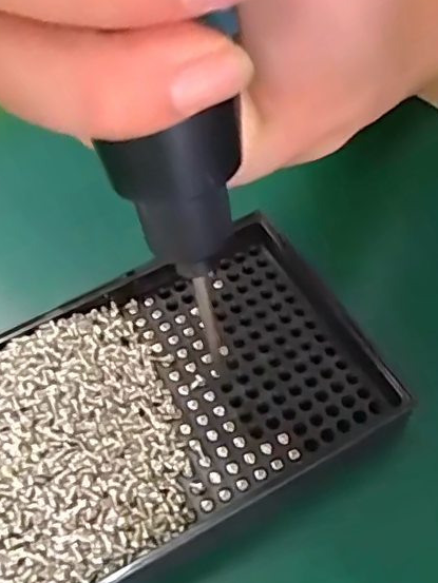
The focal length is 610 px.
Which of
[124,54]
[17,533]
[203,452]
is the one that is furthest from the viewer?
[203,452]

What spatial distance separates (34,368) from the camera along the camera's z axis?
18.7 centimetres

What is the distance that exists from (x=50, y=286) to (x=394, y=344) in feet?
0.755

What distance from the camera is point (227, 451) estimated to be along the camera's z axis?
179mm

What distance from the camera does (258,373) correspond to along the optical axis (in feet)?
0.641

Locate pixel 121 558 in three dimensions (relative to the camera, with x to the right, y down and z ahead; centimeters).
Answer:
(-2.6, 7.2, 15.6)

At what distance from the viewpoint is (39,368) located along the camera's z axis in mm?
187

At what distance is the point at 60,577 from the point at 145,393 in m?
0.059

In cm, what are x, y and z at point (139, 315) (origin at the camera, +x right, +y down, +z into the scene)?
(-2.7, 0.9, 20.9)

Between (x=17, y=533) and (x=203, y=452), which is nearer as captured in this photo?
(x=17, y=533)

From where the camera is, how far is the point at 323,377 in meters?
0.193

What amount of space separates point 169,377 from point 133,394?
0.014 meters

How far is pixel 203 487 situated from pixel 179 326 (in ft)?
0.188

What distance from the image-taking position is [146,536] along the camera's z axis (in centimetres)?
15.9

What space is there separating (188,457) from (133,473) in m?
0.017

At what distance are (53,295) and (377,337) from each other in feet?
0.738

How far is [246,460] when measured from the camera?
0.582 feet

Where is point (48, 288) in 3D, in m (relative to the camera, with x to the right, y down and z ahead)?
(-0.105, 0.000, 0.379)

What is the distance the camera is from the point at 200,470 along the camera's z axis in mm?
175

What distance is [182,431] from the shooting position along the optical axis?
0.600ft

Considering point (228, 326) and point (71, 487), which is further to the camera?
point (228, 326)

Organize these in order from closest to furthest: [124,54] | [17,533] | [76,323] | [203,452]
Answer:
1. [124,54]
2. [17,533]
3. [203,452]
4. [76,323]

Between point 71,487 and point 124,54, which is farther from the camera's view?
point 71,487
